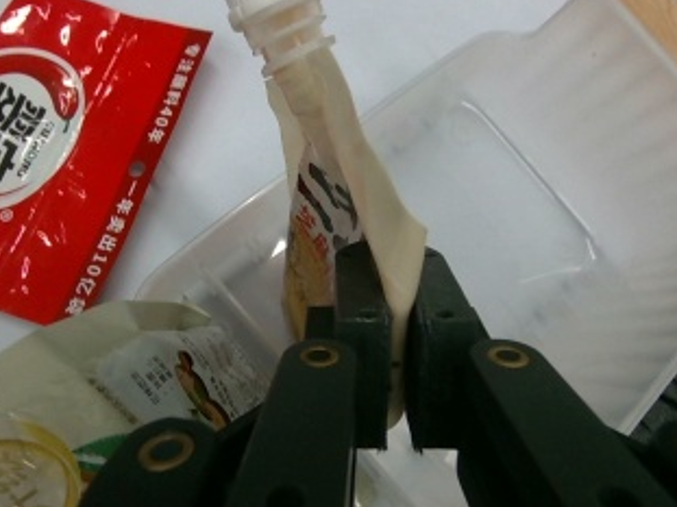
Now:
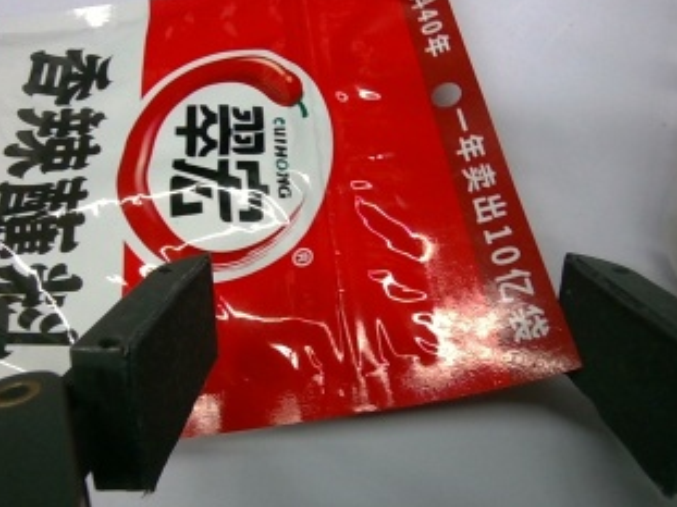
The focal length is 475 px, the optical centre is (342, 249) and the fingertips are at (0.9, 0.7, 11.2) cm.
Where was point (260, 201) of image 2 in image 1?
[4, 171]
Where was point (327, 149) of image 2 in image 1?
[60, 161]
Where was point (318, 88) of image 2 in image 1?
[84, 118]
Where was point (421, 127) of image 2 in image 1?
[112, 179]
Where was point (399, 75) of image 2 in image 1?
[126, 139]
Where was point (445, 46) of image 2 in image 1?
[158, 139]
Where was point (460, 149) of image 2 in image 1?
[119, 203]
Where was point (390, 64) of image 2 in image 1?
[127, 129]
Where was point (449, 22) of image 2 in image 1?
[171, 125]
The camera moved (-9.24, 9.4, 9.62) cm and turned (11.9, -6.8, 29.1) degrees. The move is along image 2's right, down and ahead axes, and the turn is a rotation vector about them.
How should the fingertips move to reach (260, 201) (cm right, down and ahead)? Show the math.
In image 1: (4, 171)
Lens distortion: small
Without the rotation = (4, 171) rotated by (-11.9, 6.8, -29.1) degrees = (103, 420)
Shift in y = 420 - 201 = 219 px
Pixels from centre = 420 - 249 = 171 px
Depth = (focal length * move down - pixels from centre * move ahead) / shift = (475 * 9.4 - 171 * 9.62) / 219 = (4465 - 1645.02) / 219 = 2819.98 / 219 = 12.9 cm
Right of the camera = (x - centre x) * depth / focal length = (260 - 342) * 12.9 / 475 = -2.2 cm
Down from the camera = (y - centre y) * depth / focal length = (201 - 249) * 12.9 / 475 = -1.3 cm
Offset = (right, down, depth) - fingertips = (-2.2, -1.3, 12.9) - (0.9, 0.7, 11.2) = (-3.1, -2.0, 1.7) cm
If I closed now, would that point be between the fingertips? no
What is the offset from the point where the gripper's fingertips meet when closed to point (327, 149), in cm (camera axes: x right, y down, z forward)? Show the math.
In image 1: (60, 161)
Lens distortion: small
Without the rotation = (60, 161) rotated by (-11.9, 6.8, -29.1) degrees = (144, 386)
Shift in y = 386 - 149 = 237 px
Pixels from centre = 386 - 249 = 137 px
Depth = (focal length * move down - pixels from centre * move ahead) / shift = (475 * 9.4 - 137 * 9.62) / 237 = (4465 - 1317.94) / 237 = 3147.06 / 237 = 13.3 cm
Right of the camera = (x - centre x) * depth / focal length = (327 - 342) * 13.3 / 475 = -0.4 cm
Down from the camera = (y - centre y) * depth / focal length = (149 - 249) * 13.3 / 475 = -2.8 cm
Offset = (right, down, depth) - fingertips = (-0.4, -2.8, 13.3) - (0.9, 0.7, 11.2) = (-1.3, -3.5, 2.1) cm
If I closed now, would that point be between the fingertips? no
